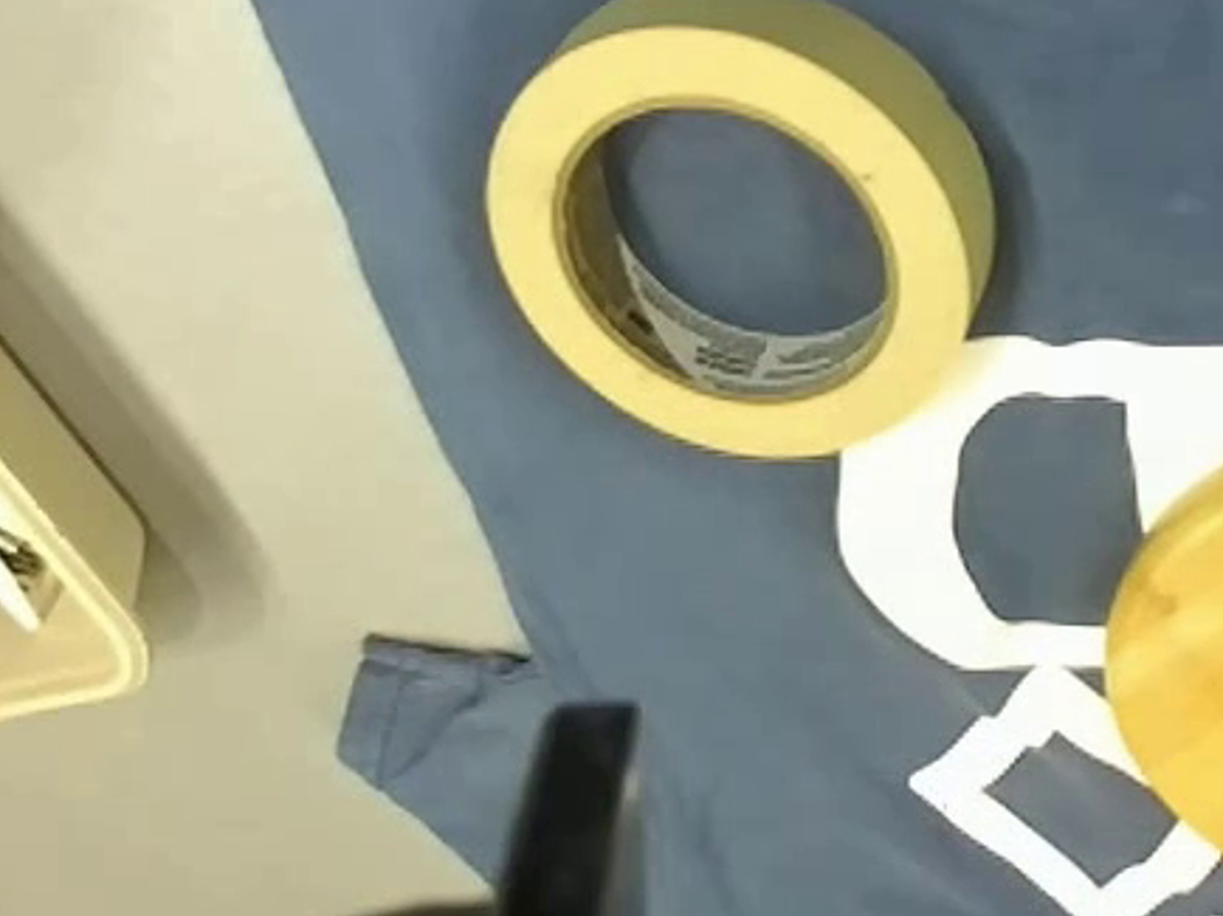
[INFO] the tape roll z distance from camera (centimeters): 42.9
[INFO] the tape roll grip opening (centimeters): 11.1
